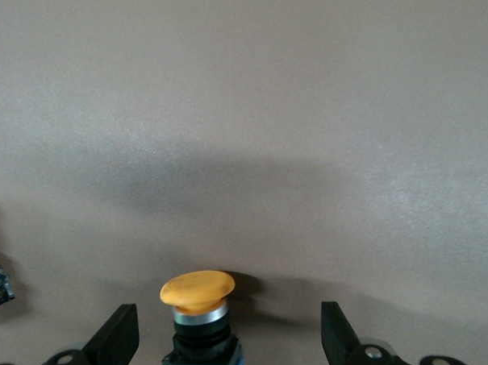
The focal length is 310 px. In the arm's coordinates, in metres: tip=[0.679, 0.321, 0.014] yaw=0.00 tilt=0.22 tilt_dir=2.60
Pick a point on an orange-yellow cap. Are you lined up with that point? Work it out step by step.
Orange-yellow cap: pixel (198, 288)
Where the gripper would land: (229, 308)
Gap right in the picture: about -0.013 m
Gap up in the picture: about 0.013 m
Picture right, in the arm's axes = (cos(yaw), sin(yaw)) = (cos(0.00), sin(0.00)) = (1.000, 0.000)
Picture up, in the arm's axes = (-sin(yaw), cos(yaw)) = (0.000, 1.000)
Move = gap right * picture right + gap up * picture up = -0.013 * (1.000, 0.000) + 0.013 * (0.000, 1.000) = (-0.013, 0.013) m
New position = tip + move = (0.679, 0.321) + (-0.013, 0.013) = (0.666, 0.334) m
Distance to move = sqrt((-0.013)^2 + 0.013^2) = 0.018 m
Lined up (within 0.02 m)? 0.018 < 0.02, so yes
